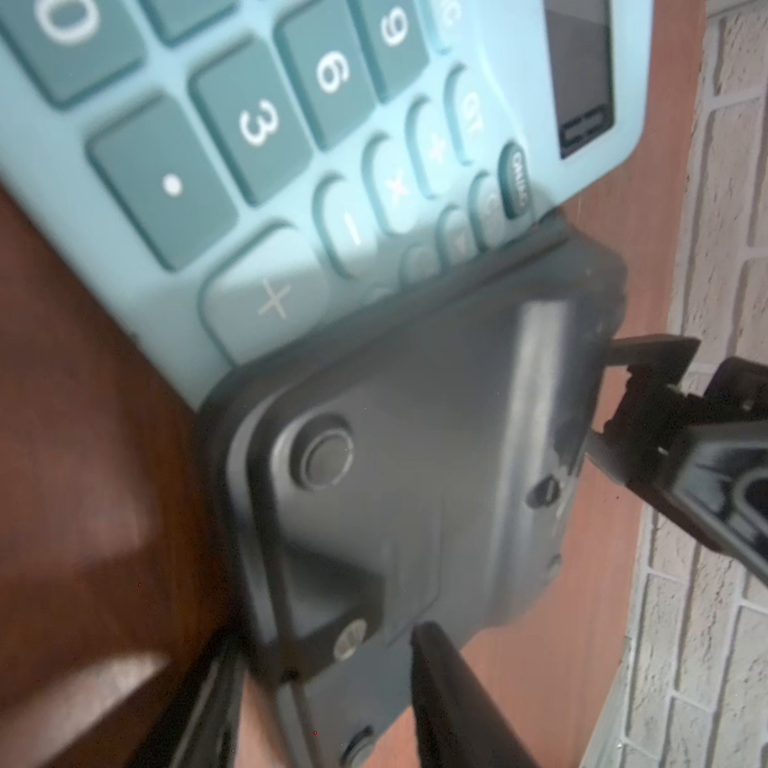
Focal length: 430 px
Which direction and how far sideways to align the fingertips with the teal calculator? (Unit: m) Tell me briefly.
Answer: To be in line with the teal calculator, the fingertips should slide 0.011 meters left.
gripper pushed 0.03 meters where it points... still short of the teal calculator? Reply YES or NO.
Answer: NO
